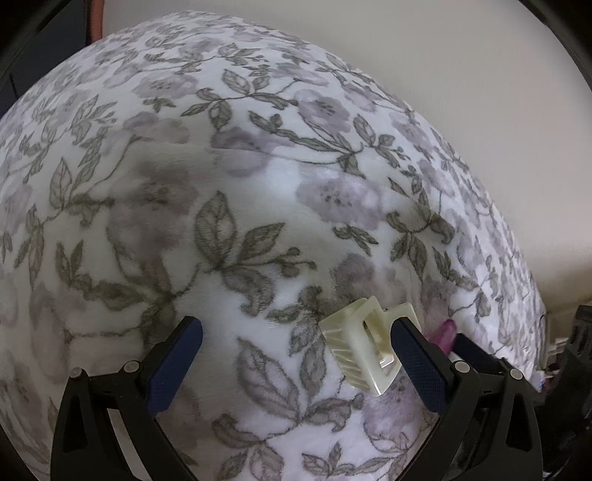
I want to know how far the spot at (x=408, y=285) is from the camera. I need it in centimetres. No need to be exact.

16 cm

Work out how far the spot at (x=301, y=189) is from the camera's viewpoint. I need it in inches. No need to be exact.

6 in

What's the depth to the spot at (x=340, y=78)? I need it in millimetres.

239 mm

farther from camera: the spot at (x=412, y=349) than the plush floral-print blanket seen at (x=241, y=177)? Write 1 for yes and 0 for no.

0

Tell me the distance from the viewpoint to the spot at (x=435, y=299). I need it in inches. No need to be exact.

7 in

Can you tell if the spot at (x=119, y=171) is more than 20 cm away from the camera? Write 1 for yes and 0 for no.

0

